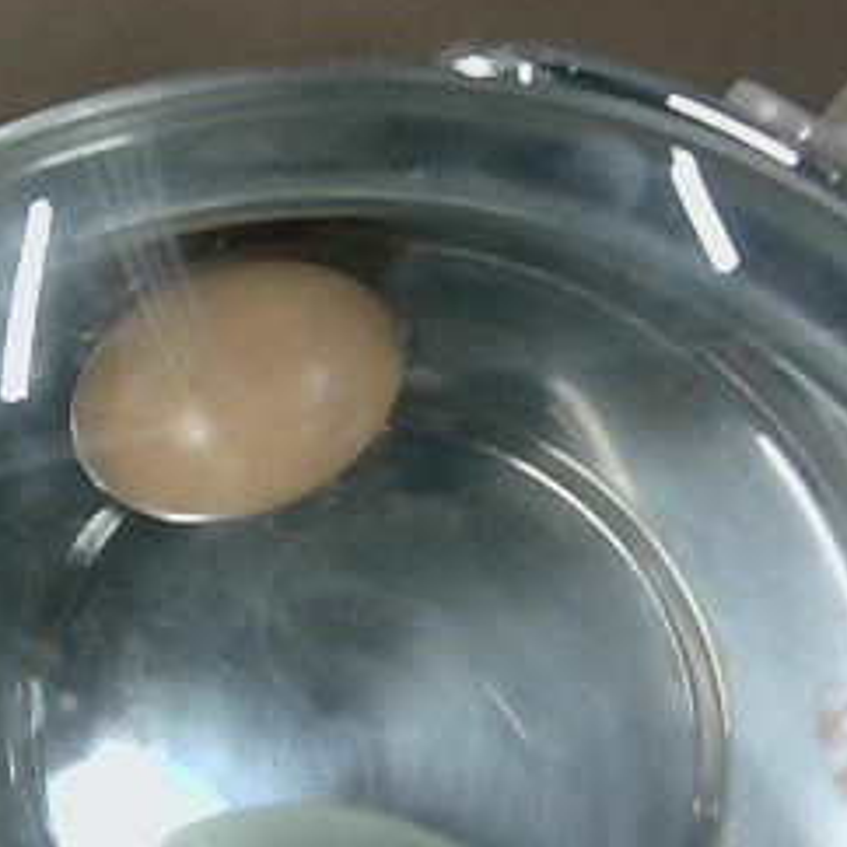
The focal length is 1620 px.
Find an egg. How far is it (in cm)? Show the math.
Location: (232, 397)
Endpoints: (78, 388), (397, 388)
Span in pixels = 397 - 78 = 319 px
Physical span ≈ 5.4 cm
Depth = focal length * physical span / span in pixels = 1620 * 5.4 / 319 = 27.4 cm
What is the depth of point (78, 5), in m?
0.339
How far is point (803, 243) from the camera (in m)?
0.216
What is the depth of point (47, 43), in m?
0.341
